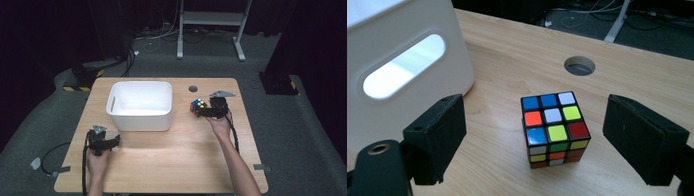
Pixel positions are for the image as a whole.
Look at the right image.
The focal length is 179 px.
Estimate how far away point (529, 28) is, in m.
0.38
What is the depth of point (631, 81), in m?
0.26
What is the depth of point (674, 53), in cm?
123.7
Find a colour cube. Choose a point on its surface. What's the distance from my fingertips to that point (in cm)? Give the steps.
Where the fingertips would meet: pixel (534, 108), depth ≈ 11.2 cm
Colour cube: pixel (554, 129), depth ≈ 15.8 cm
Forward = object depth − fingertip depth = 15.8 − 11.2 = 4.6 cm
Right of the fingertips ≈ 2.2 cm
Down from the fingertips ≈ 2.2 cm
Distance = √(forward² + right² + down²) = √(4.6² + 2.2² + 2.2²) = 5.6 cm
